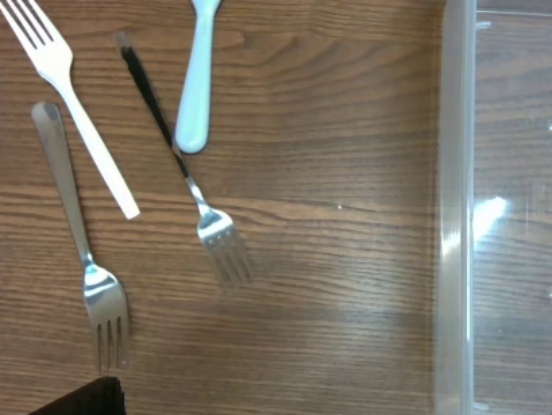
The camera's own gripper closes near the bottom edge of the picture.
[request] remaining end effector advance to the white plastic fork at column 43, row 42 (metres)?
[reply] approximately 0.266m
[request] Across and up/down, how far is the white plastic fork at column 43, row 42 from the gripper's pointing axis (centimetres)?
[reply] left: 20.9cm; up: 6.6cm
